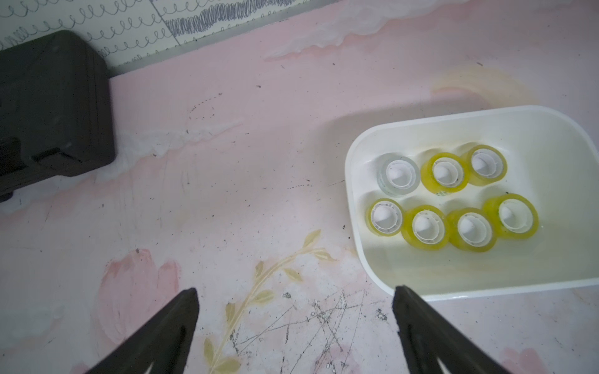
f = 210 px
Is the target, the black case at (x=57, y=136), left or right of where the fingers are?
left
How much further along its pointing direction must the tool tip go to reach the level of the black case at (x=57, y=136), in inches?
7.4 in
